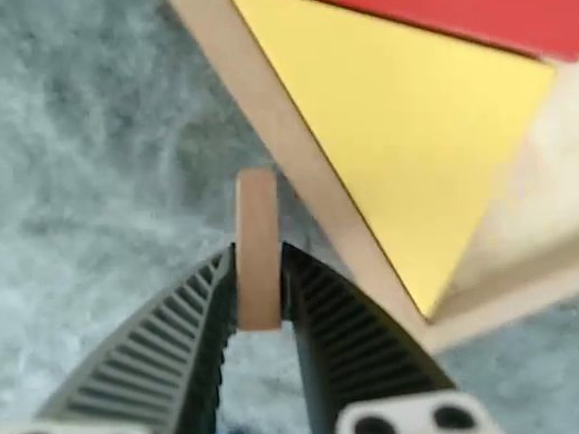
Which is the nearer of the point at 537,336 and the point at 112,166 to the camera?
the point at 112,166

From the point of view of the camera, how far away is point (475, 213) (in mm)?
110

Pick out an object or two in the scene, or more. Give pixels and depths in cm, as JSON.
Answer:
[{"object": "yellow triangle", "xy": [405, 115], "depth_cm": 9.6}]

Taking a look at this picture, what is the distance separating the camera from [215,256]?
11.4 cm

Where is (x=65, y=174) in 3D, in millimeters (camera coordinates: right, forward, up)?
(-48, 108, 9)

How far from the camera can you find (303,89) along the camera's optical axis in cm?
9.2

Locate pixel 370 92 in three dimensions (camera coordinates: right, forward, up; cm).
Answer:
(1.5, 9.3, 2.3)

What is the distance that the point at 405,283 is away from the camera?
0.400 ft

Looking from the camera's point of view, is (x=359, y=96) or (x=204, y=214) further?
(x=204, y=214)

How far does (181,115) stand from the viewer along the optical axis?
0.331ft

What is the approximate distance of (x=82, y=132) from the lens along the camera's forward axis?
4.03 inches

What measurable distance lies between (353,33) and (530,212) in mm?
63

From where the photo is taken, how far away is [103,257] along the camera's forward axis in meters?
0.12

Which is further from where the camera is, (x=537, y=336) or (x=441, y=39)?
(x=537, y=336)

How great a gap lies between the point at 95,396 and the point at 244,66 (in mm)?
60

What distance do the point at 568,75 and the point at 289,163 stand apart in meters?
0.06

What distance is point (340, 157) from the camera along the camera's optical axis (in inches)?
3.97

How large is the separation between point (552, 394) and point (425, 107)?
0.372 feet
